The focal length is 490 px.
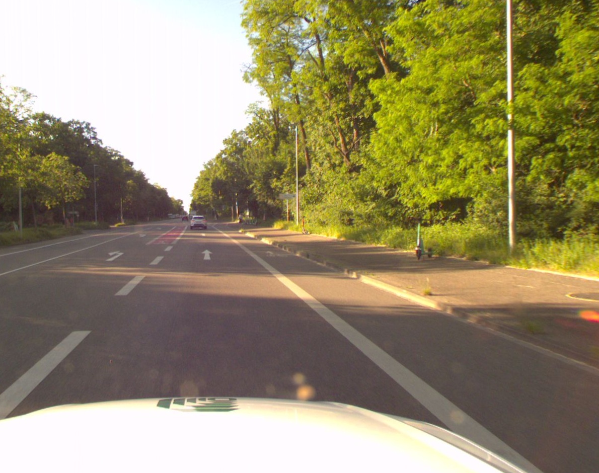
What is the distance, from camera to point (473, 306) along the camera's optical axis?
8313mm

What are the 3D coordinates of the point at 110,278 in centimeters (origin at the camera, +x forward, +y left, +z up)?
(1156, 476, -104)

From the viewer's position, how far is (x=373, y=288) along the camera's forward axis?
10.9 m

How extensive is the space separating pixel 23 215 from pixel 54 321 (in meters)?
58.7

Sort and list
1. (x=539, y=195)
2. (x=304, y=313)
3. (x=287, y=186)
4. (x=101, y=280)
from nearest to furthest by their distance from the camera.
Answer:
(x=304, y=313) < (x=101, y=280) < (x=539, y=195) < (x=287, y=186)

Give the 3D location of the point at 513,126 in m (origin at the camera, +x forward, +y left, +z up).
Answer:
(13.85, -5.19, 2.81)

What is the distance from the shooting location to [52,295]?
883 centimetres

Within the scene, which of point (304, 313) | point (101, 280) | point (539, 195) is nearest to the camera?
point (304, 313)

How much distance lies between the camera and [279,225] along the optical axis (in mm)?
45488

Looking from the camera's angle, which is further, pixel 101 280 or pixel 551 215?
pixel 551 215

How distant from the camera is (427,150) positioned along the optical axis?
1847 cm

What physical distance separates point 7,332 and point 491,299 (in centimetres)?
745

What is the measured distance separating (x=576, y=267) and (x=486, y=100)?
906 centimetres

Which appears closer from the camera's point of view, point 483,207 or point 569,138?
point 569,138

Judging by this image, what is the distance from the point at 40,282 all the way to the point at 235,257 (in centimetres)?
835

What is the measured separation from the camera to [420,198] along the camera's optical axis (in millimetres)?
21703

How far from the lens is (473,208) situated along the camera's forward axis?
1650 cm

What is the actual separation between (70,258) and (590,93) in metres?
17.4

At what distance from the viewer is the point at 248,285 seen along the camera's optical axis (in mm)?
10792

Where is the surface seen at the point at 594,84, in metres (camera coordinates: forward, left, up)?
(14.78, -7.47, 3.99)

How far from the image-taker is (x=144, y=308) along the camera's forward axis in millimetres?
7838

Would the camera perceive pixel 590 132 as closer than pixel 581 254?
No

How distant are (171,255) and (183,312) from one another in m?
10.8
